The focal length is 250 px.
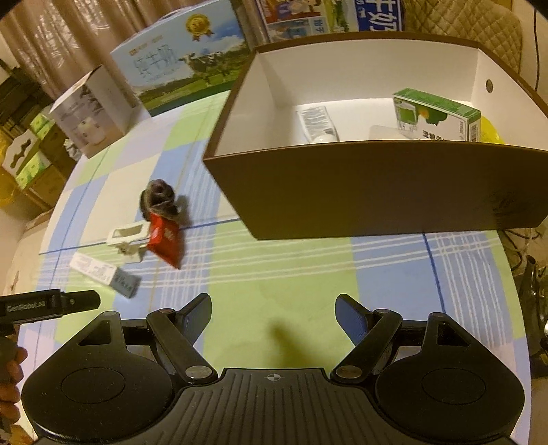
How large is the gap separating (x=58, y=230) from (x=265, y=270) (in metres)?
0.50

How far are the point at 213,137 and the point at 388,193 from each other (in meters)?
0.14

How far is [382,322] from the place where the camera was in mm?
80

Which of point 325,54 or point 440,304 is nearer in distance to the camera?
point 440,304

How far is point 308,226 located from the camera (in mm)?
234

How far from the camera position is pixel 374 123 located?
31.1 centimetres

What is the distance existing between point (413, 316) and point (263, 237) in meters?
0.16

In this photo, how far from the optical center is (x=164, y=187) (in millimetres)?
297

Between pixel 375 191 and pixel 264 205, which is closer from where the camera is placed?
pixel 375 191

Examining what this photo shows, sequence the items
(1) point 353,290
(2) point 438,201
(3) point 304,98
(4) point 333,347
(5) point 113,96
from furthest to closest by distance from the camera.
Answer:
(5) point 113,96
(3) point 304,98
(1) point 353,290
(4) point 333,347
(2) point 438,201

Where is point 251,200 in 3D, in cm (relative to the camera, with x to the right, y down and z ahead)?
(-1.7, -3.0, 21.0)

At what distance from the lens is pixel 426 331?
0.227ft

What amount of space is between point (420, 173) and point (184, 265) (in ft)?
0.83

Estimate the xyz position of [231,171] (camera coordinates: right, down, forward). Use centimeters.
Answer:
(-3.0, -4.7, 18.0)

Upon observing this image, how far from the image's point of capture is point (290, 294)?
0.23m

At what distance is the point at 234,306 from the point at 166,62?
1.579 ft

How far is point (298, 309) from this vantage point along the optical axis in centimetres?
22.2

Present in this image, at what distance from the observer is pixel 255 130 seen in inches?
10.78

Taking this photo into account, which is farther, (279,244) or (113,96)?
(113,96)

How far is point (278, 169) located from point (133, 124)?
559 mm

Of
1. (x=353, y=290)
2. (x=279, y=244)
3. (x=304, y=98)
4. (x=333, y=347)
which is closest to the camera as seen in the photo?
(x=333, y=347)

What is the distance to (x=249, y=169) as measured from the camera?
0.17 m

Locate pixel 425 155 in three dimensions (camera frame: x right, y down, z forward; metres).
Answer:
(0.098, -0.053, 0.137)
